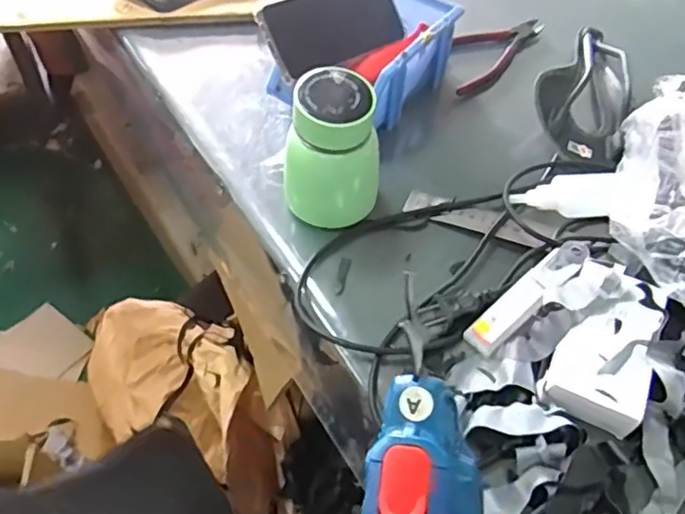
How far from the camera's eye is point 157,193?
1455 millimetres

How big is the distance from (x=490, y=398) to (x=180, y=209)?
42.39 inches

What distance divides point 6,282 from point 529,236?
1.393 m

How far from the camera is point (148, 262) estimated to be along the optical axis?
5.175 ft

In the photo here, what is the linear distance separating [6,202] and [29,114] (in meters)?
0.304

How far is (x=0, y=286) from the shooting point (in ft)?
4.939

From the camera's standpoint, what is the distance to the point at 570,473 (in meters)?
0.398

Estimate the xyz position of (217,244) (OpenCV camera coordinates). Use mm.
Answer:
(-272, -27, 1339)

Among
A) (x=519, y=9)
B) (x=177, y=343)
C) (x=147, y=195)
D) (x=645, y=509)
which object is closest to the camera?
(x=645, y=509)

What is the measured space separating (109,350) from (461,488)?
1.155 metres

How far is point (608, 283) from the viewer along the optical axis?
47.3cm

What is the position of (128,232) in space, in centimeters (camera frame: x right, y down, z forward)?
(-56.1, -6.4, 161.1)

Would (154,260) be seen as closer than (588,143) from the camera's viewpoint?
No

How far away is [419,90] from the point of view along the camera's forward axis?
0.651m

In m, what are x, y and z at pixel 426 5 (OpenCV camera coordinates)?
(0.091, -0.272, 0.663)

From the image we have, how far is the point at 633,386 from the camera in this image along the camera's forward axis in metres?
0.428

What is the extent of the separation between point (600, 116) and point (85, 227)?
136.3cm

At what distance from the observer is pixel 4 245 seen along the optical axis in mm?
1549

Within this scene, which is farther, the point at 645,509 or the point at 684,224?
the point at 684,224

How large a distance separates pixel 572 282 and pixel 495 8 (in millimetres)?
488

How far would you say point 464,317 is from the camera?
482 millimetres

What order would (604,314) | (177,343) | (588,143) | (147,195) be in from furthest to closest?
(147,195)
(177,343)
(588,143)
(604,314)
